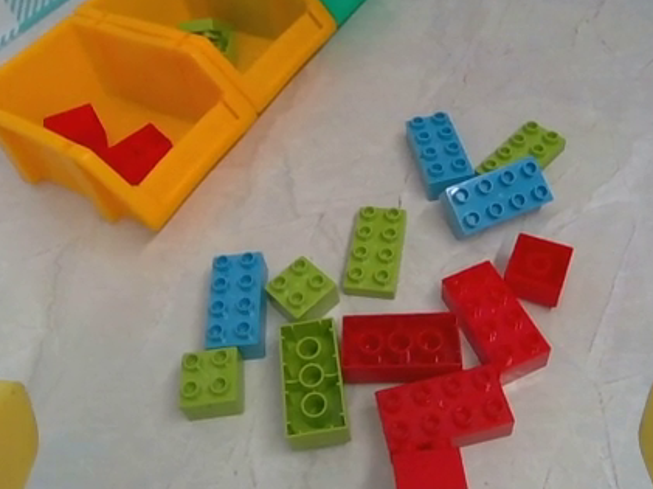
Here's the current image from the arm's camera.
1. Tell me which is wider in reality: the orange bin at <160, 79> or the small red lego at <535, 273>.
the orange bin
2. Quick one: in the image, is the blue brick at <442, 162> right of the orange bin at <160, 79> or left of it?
right
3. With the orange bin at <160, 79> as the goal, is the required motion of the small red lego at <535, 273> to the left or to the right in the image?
left
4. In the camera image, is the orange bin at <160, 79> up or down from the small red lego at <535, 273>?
up
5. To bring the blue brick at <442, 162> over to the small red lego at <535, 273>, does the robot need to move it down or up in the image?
down
